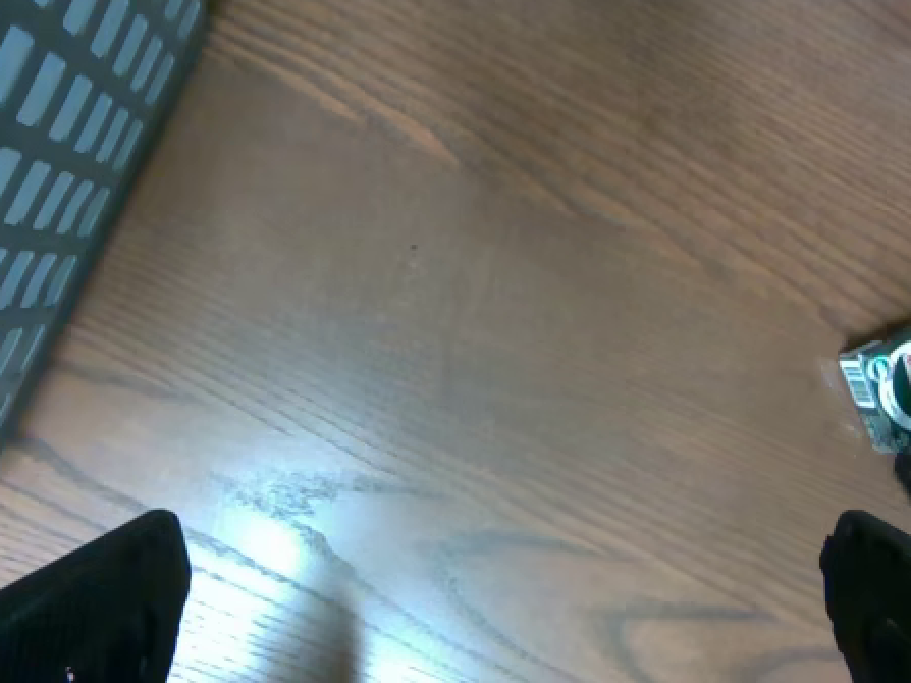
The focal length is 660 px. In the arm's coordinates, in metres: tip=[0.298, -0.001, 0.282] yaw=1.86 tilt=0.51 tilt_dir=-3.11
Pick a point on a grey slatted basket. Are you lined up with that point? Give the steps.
Grey slatted basket: pixel (21, 49)
Going straight down, the gripper lands at: (424, 392)
Offset right in the image: about -0.138 m
Offset up in the image: about 0.123 m
Image right, in the arm's axes = (cos(yaw), sin(yaw)) = (cos(1.86), sin(1.86)) = (-0.285, 0.958)
Image up, in the arm's axes = (-sin(yaw), cos(yaw)) = (-0.958, -0.285)
Move = offset right * image right + offset up * image up = -0.138 * (-0.285, 0.958) + 0.123 * (-0.958, -0.285) = (-0.079, -0.167) m
Goal = tip + move = (0.298, -0.001) + (-0.079, -0.167) = (0.219, -0.168) m
Distance to move = sqrt((-0.079)^2 + (-0.167)^2) = 0.185 m
Lined up (within 0.02 m)? 0.185 >= 0.02, so no
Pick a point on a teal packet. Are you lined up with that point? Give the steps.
Teal packet: pixel (905, 374)
Going straight down, the gripper lands at: (424, 392)
Offset right in the image: about 0.290 m
Offset up in the image: about 0.013 m
Image right, in the arm's axes = (cos(yaw), sin(yaw)) = (cos(1.86), sin(1.86)) = (-0.285, 0.958)
Image up, in the arm's axes = (-sin(yaw), cos(yaw)) = (-0.958, -0.285)
Move = offset right * image right + offset up * image up = 0.290 * (-0.285, 0.958) + 0.013 * (-0.958, -0.285) = (-0.095, 0.274) m
Goal = tip + move = (0.298, -0.001) + (-0.095, 0.274) = (0.203, 0.273) m
Distance to move = sqrt((-0.095)^2 + 0.274^2) = 0.290 m
Lined up (within 0.02 m)? 0.290 >= 0.02, so no
